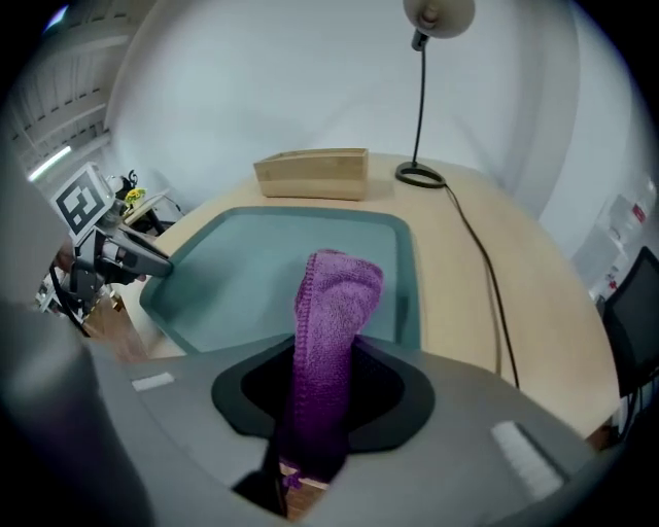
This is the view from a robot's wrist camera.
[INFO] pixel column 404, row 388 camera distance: 46 millimeters.
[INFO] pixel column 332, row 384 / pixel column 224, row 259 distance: 201 millimeters.
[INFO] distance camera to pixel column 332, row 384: 75 millimeters.
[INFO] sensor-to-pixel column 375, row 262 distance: 173 millimeters.
